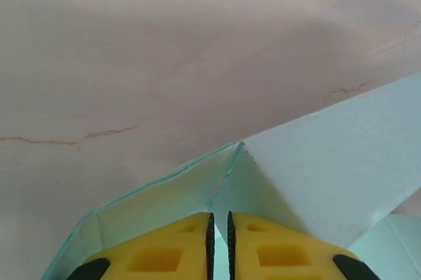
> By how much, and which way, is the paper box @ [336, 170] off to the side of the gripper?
3.6 cm right
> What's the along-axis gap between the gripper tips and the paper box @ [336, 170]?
0.7 cm
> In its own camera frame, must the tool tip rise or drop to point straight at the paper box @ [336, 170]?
Up
